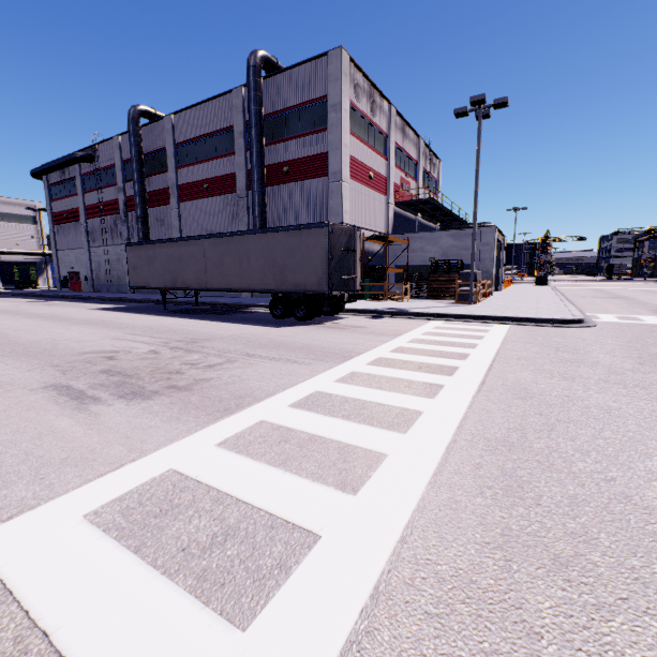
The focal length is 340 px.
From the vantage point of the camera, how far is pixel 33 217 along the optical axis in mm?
60491

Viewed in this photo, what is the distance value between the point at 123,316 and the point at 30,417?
1361 centimetres

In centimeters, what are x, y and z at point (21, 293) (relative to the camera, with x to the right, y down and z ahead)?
(-3388, -394, 3782)

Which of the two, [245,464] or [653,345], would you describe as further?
[653,345]

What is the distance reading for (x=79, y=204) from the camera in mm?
37492

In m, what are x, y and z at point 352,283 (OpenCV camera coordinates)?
(0.97, -1.87, 14.17)

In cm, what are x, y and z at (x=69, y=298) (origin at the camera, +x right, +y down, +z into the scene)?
(-2380, -278, 3141)

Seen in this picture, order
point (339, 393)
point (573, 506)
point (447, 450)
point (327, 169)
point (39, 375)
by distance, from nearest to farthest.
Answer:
point (573, 506)
point (447, 450)
point (339, 393)
point (39, 375)
point (327, 169)

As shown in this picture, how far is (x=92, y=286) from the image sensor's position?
38571 mm

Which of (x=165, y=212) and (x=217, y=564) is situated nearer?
(x=217, y=564)

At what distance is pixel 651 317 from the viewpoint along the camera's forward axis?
1474 centimetres

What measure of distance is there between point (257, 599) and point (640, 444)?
4507 millimetres

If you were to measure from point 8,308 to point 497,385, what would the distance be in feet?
95.7

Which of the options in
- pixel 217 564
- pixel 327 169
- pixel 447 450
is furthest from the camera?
pixel 327 169

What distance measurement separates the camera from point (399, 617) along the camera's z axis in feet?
6.68

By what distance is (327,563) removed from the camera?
2.42m

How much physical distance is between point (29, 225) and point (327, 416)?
78515 millimetres

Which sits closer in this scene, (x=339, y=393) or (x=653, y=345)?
(x=339, y=393)

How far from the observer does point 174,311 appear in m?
19.4

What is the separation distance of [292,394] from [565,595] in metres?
4.21

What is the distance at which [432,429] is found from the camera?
446cm

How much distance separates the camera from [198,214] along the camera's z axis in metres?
28.4

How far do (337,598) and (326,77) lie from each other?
25.4m
